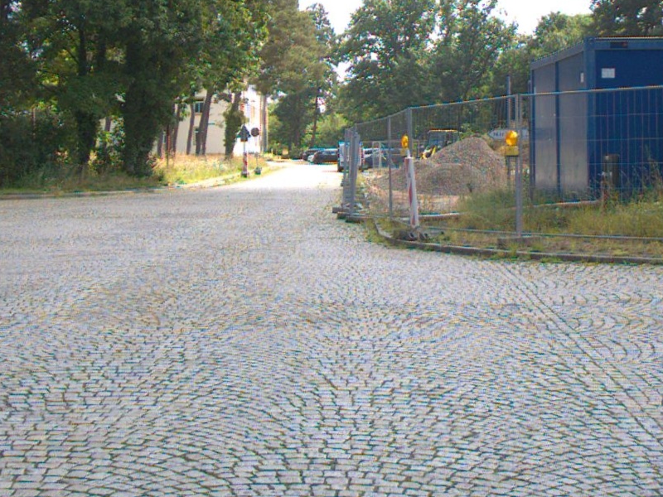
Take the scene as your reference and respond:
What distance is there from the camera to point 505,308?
41.2 ft

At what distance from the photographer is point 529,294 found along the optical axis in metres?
13.6

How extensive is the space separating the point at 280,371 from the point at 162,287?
5.44 metres

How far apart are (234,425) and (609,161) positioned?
1472 cm

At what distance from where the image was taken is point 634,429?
7508 millimetres

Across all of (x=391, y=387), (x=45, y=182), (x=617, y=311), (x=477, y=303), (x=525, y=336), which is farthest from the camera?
(x=45, y=182)

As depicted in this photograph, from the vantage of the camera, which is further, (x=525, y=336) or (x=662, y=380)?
(x=525, y=336)

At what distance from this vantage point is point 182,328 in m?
11.2

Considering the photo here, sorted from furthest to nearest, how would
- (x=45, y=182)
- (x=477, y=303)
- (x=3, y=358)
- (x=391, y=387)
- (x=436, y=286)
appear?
(x=45, y=182)
(x=436, y=286)
(x=477, y=303)
(x=3, y=358)
(x=391, y=387)

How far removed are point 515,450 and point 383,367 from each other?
2.38 meters

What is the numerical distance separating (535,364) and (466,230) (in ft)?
42.4

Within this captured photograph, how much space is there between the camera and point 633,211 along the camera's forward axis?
1909cm

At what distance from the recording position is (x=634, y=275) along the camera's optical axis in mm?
14791

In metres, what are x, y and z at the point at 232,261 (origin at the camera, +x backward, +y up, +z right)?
(-17.66, -0.16, -1.31)

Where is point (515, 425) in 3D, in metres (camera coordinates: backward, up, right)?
(-7.60, -0.94, 1.03)

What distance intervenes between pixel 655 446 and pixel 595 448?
33cm

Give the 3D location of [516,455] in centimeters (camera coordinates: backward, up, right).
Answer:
(-689, -100, 94)

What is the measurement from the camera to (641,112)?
21909mm

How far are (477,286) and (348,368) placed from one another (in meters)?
5.32

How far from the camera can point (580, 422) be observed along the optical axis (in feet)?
25.0

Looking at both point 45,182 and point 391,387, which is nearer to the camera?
point 391,387

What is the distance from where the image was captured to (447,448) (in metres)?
6.97

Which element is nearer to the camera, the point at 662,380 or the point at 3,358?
the point at 662,380
